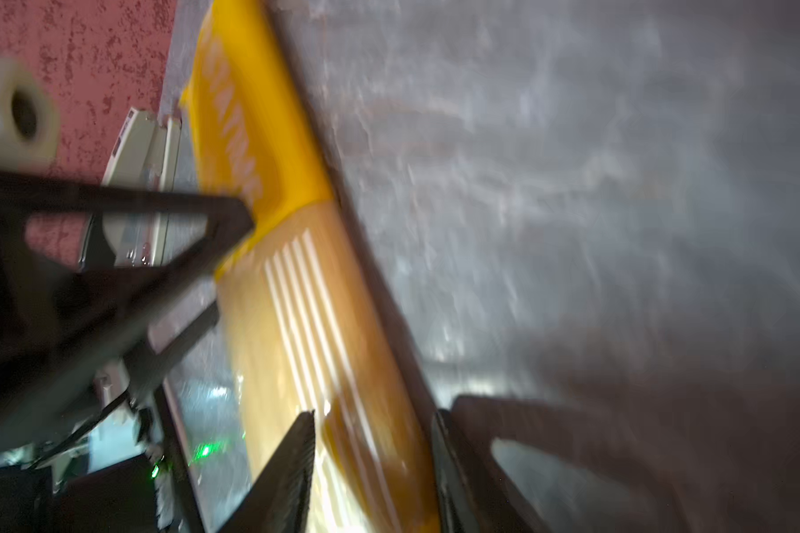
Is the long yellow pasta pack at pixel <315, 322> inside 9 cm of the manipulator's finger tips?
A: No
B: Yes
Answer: B
